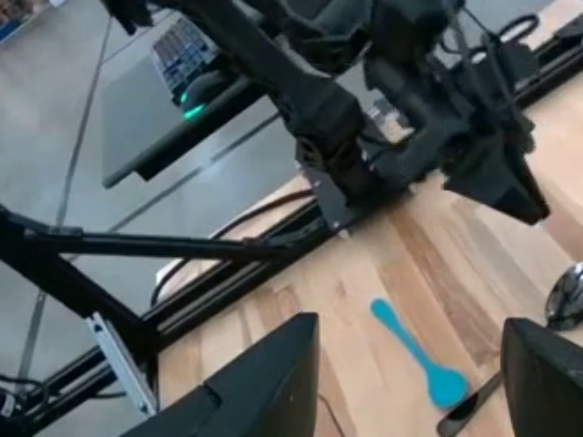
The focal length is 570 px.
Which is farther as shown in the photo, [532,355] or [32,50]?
[32,50]

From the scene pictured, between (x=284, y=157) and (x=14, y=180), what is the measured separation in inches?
97.40

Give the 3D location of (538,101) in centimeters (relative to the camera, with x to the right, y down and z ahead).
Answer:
(31.6, -15.0, 70.4)

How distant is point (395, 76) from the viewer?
488mm

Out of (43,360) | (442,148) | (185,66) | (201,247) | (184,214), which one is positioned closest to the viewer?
(442,148)

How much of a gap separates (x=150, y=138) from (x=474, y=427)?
88.9cm

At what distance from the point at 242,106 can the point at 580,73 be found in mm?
648

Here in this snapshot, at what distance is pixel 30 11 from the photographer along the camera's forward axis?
231.46 inches

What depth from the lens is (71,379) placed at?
2.787 ft

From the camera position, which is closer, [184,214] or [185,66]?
[185,66]

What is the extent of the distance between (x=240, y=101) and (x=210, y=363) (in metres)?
0.585

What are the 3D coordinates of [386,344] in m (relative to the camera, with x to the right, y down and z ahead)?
(0.100, 0.131, 0.584)

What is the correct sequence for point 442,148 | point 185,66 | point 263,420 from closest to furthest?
point 263,420 → point 442,148 → point 185,66

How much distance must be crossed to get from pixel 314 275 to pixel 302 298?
1.37 inches

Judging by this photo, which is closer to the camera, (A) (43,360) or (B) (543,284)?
(B) (543,284)

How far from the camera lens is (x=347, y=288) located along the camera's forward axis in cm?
67.3

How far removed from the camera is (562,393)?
74mm

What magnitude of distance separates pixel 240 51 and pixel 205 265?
0.342 m

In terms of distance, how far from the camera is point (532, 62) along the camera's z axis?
44.1 centimetres

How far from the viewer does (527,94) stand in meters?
0.703

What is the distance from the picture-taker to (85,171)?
399.2 cm

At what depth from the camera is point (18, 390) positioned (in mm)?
864

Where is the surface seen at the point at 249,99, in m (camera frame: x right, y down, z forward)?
(-0.078, -0.231, 1.148)
